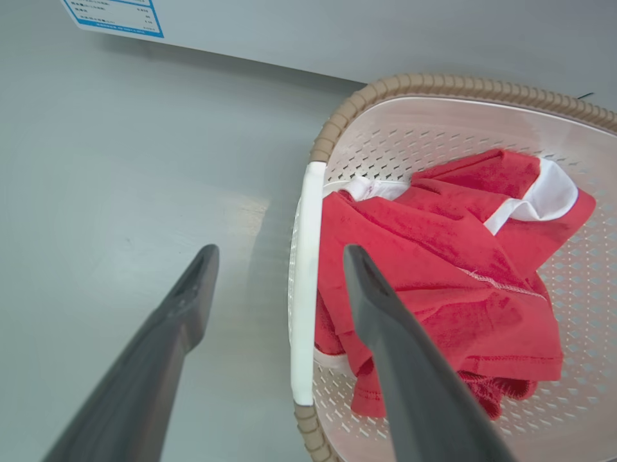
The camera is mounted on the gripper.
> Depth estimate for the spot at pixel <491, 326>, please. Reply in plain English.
The estimated depth of the spot at pixel <491, 326> from the camera is 7.6 inches.
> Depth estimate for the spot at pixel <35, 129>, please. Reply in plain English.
The estimated depth of the spot at pixel <35, 129> from the camera is 9.2 inches.
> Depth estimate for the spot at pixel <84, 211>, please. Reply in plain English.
The estimated depth of the spot at pixel <84, 211> from the camera is 9.5 inches.
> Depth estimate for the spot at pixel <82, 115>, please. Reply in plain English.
The estimated depth of the spot at pixel <82, 115> from the camera is 9.7 inches.
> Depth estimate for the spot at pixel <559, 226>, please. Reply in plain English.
The estimated depth of the spot at pixel <559, 226> from the camera is 9.8 inches.
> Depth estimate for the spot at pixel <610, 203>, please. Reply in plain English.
The estimated depth of the spot at pixel <610, 203> from the camera is 9.9 inches.
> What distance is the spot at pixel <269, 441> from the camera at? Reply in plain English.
Relative to the camera, the spot at pixel <269, 441> sits at a depth of 10.2 inches.
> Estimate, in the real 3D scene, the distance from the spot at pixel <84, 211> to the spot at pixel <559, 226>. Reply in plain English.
Measured point to point, the spot at pixel <84, 211> and the spot at pixel <559, 226> are 14.8 inches apart.
